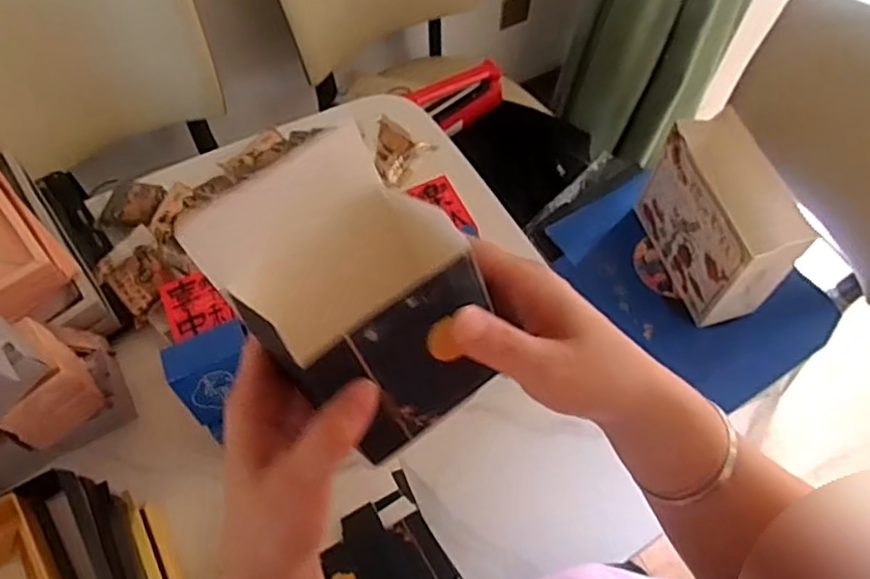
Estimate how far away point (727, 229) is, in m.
1.006
